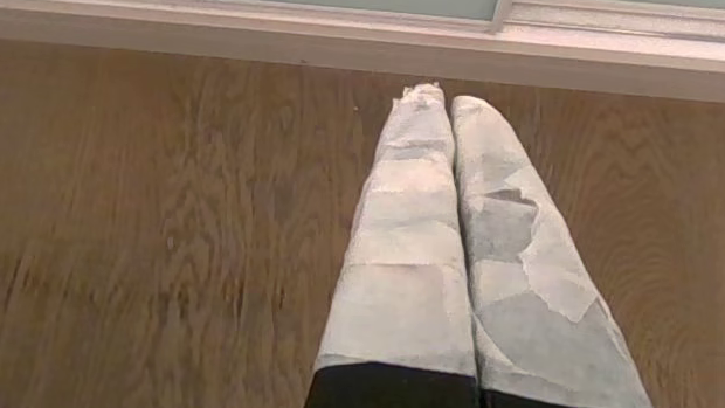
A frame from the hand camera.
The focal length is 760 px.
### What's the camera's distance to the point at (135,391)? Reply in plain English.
Close to 68.8 cm.

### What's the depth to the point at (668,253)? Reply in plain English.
Its depth is about 74.7 cm.

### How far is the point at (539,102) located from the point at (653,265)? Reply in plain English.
Close to 20.6 cm.

